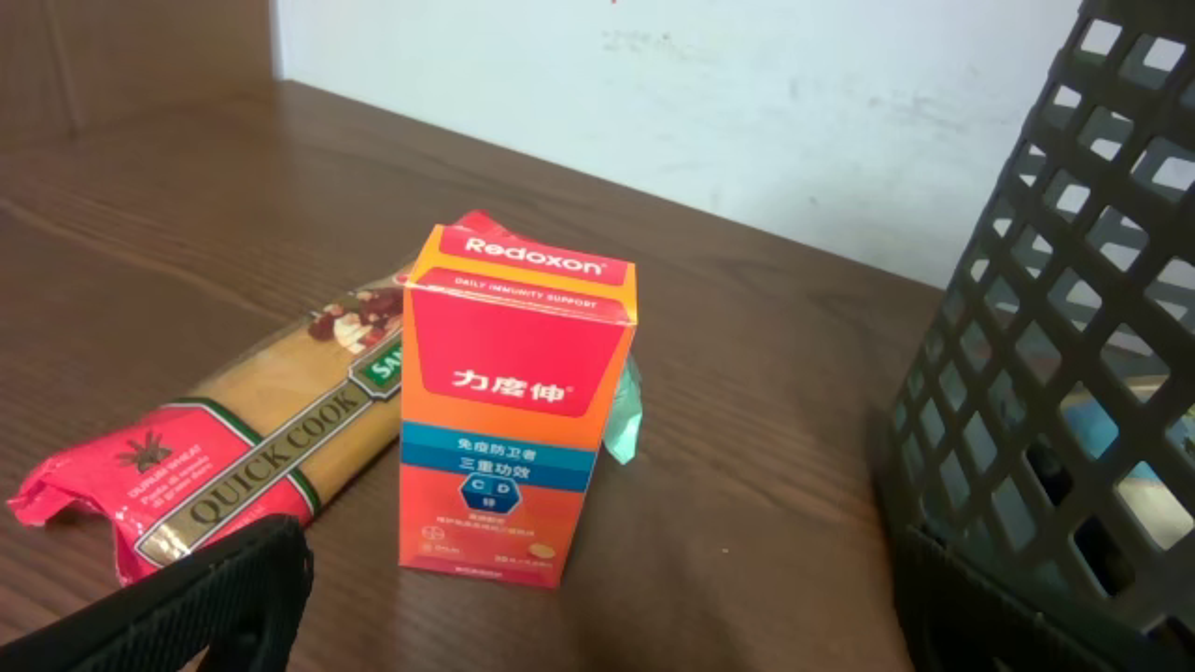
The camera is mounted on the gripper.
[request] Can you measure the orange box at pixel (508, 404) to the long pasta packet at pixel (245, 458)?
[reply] roughly 127 mm
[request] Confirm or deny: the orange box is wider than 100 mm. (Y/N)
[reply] N
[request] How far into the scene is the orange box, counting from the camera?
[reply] roughly 197 mm
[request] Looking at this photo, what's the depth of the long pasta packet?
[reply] roughly 244 mm
